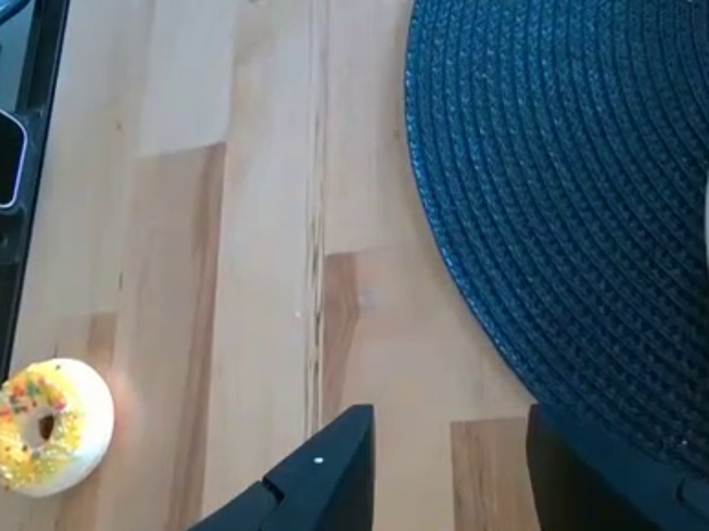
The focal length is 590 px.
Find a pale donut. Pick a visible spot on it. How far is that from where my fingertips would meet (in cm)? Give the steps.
Where the fingertips would meet: pixel (462, 426), depth: about 10.9 cm
Pale donut: pixel (46, 436), depth: about 21.4 cm
Ahead = object depth - fingertip depth = 21.4 - 10.9 = 10.5 cm
Right of the fingertips: about -14.1 cm
Down from the fingertips: about 2.2 cm
Total distance = sqrt(ahead^2 + right^2 + down^2) = sqrt(10.5^2 + (-14.1)^2 + 2.2^2) = 17.7 cm
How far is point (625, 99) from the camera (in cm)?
20.4
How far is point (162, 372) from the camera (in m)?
0.224
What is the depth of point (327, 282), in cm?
21.6
